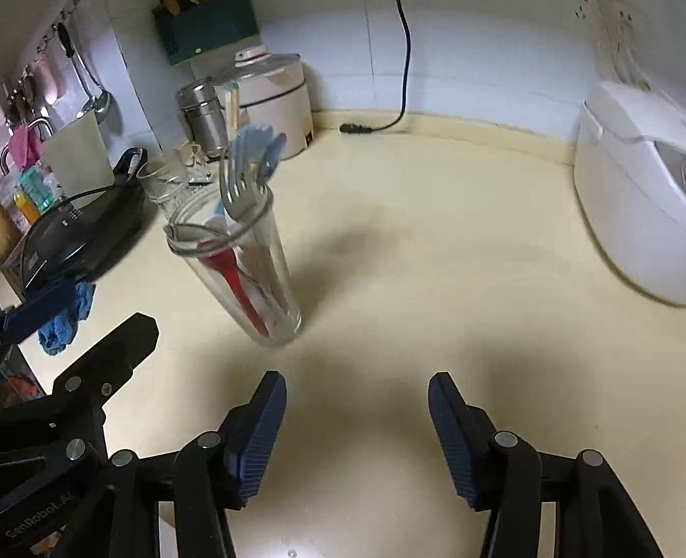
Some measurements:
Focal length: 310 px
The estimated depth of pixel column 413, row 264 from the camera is 13.7 in.
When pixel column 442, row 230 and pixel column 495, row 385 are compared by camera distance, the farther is pixel column 442, row 230.
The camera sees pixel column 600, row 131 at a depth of 10.2 in.
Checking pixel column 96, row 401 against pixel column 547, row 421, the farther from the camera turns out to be pixel column 547, row 421.
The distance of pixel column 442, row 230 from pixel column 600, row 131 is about 10.2 in.
